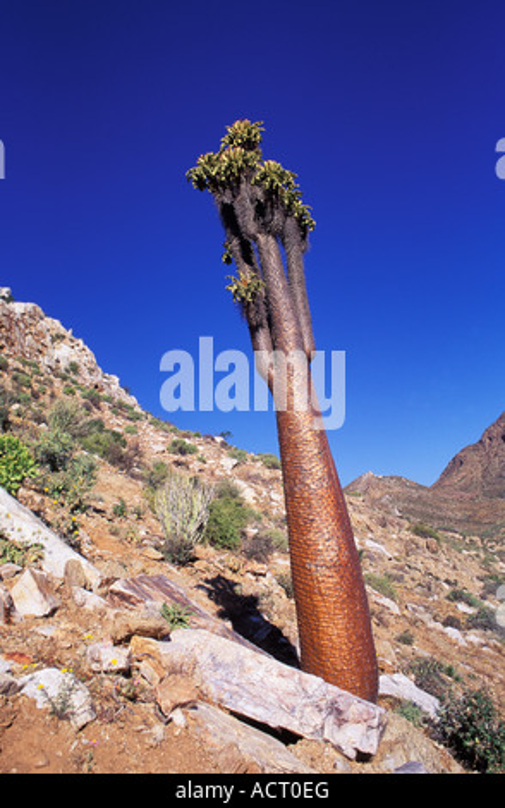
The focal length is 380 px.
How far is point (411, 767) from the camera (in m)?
3.32
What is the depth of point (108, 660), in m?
3.24
